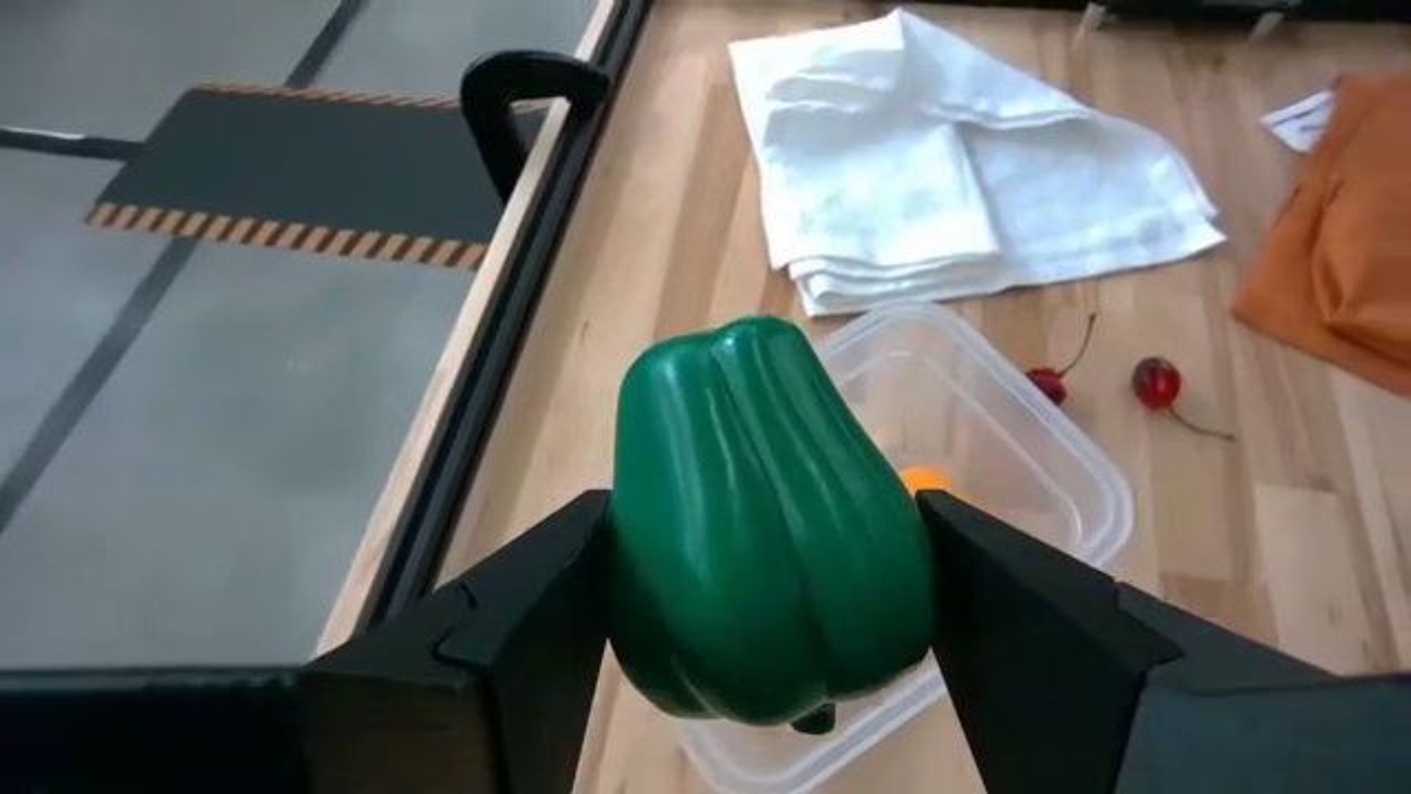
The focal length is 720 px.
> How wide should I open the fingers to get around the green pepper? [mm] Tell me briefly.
Something like 39 mm.
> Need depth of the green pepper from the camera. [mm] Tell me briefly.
Approximately 85 mm.
